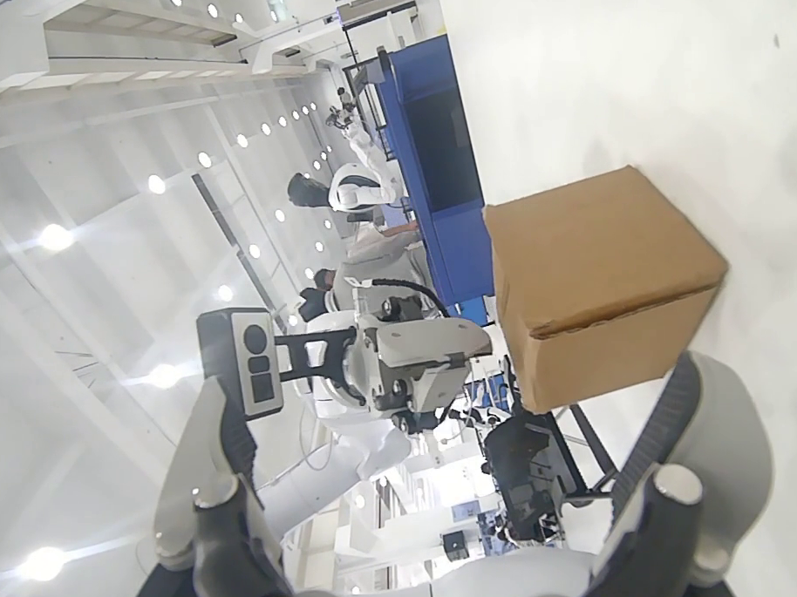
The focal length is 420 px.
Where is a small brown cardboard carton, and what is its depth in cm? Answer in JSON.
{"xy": [603, 277], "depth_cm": 17.1}
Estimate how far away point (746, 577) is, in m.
0.210
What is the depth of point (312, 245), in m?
7.022
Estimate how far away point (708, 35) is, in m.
0.136
